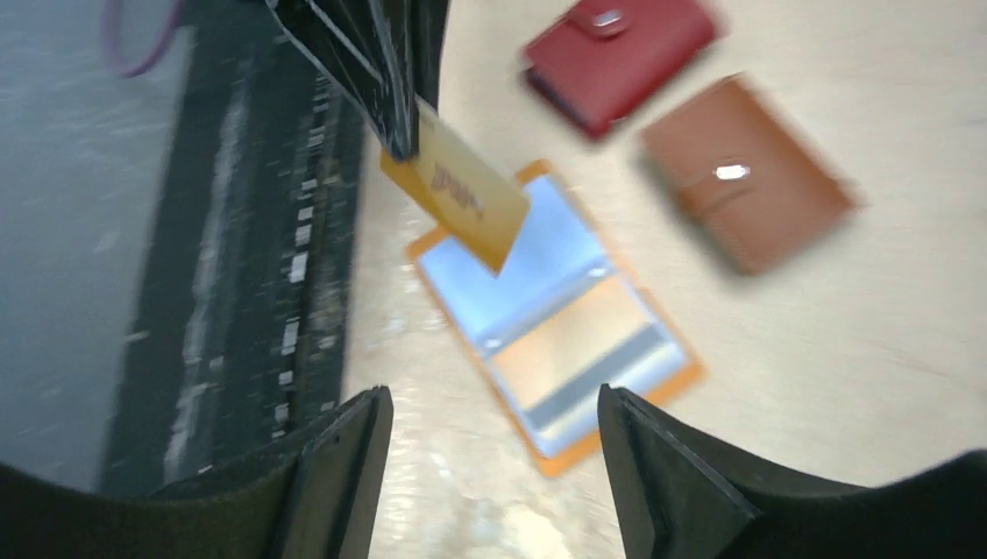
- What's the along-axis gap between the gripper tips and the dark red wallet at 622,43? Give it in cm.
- ~24.2 cm
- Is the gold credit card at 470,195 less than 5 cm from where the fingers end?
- No
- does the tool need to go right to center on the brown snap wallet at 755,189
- Yes
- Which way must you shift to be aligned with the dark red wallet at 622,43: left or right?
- Right
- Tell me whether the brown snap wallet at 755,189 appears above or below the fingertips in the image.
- Above
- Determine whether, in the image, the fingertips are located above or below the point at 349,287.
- Below
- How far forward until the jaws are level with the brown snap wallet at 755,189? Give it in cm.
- ~15.3 cm
